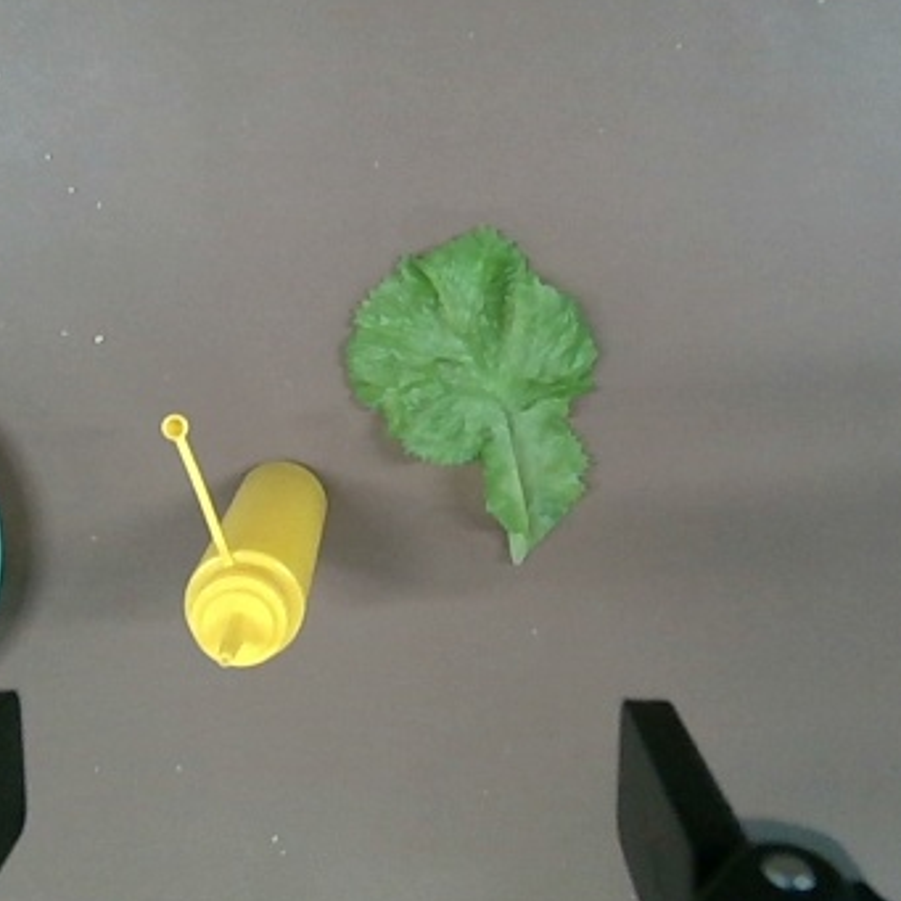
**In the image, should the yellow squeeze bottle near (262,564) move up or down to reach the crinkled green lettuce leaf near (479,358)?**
Up

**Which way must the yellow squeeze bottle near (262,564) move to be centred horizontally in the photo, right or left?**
Right

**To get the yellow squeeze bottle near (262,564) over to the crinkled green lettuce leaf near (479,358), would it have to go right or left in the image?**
Right

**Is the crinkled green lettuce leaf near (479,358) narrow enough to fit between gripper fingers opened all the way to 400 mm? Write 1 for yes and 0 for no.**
1

